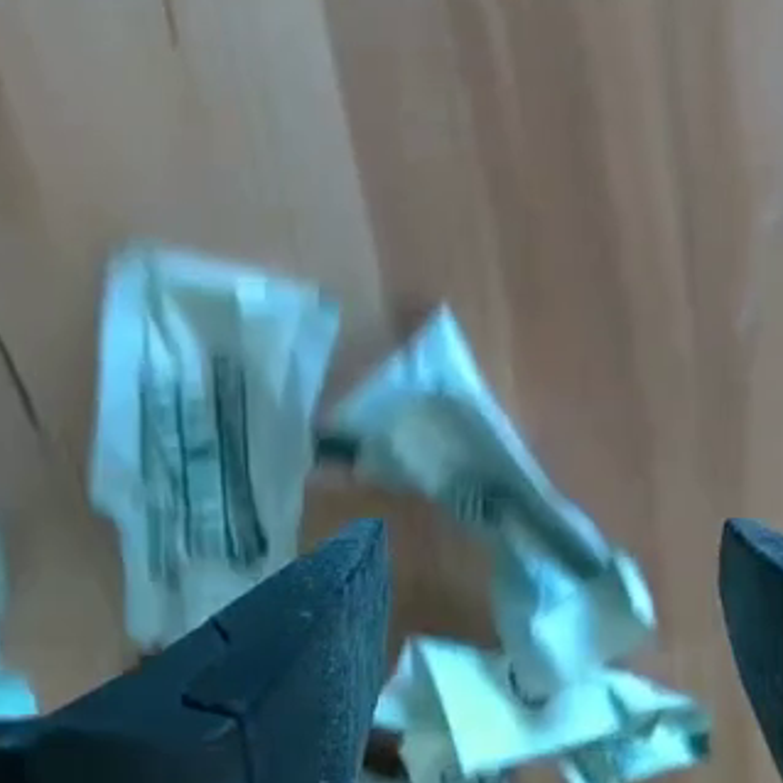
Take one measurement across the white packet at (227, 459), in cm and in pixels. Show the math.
Actual span ≈ 3.1 cm
Edge pixels: (96, 434), (306, 474)
Span in pixels = √((306 − 96)² + (474 − 434)²) = 214 px
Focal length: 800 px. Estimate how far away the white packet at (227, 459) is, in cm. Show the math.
Distance = focal length × actual span ÷ span in pixels = 800 × 3.1 ÷ 214 = 11.6 cm
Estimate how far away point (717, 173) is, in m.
0.113
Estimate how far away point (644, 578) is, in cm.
13.4
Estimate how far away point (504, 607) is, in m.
0.127
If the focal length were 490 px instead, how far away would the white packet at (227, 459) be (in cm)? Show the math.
Distance = focal length × actual span ÷ span in pixels = 490 × 3.1 ÷ 214 = 7.1 cm
